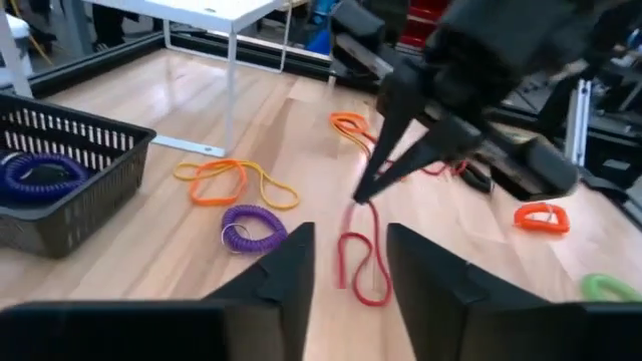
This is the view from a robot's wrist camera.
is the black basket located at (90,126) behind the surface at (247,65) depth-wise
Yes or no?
no
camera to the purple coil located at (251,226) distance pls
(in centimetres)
27.2
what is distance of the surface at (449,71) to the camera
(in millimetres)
199
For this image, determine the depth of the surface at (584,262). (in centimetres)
32.1
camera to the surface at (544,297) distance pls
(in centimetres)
27.2
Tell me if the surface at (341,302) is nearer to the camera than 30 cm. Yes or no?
yes
